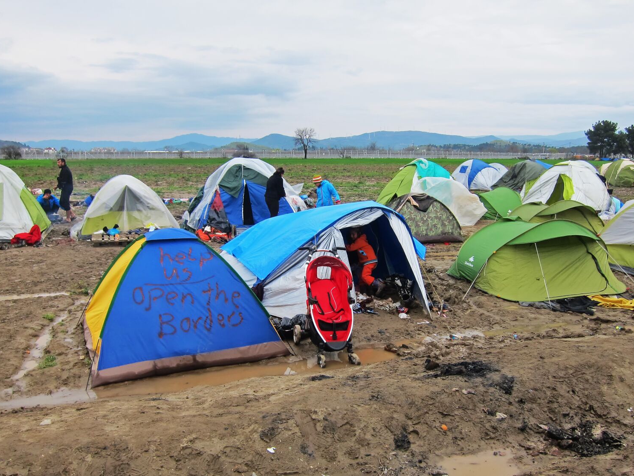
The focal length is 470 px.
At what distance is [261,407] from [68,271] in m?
6.90

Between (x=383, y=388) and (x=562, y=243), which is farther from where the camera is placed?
(x=562, y=243)

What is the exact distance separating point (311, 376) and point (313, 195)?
54.6ft

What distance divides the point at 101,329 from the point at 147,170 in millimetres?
37380

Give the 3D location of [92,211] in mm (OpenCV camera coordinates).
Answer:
(-5926, -686, 12533)

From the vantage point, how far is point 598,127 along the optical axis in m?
63.1

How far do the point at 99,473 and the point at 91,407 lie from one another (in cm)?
143

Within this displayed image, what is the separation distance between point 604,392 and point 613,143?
68228mm

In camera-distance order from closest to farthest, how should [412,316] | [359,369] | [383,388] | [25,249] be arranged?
[383,388]
[359,369]
[412,316]
[25,249]

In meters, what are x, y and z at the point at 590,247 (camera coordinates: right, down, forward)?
(5.05, 0.18, 8.72)

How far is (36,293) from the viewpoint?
8396 mm

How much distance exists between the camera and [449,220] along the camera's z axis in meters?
13.1

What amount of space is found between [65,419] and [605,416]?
5.13 m

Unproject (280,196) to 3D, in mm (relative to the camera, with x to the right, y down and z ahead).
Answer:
(-983, -1111, 12739)

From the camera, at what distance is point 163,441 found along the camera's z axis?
3.84 m

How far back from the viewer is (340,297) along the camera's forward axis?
663cm

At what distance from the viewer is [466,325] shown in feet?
24.6

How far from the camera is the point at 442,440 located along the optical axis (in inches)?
166

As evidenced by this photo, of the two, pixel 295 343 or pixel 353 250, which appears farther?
pixel 353 250

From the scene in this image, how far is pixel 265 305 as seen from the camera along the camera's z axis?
739cm

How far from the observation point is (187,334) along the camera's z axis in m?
5.95

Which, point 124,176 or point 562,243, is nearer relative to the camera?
point 562,243

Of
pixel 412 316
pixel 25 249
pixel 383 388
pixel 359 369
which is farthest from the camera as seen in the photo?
pixel 25 249
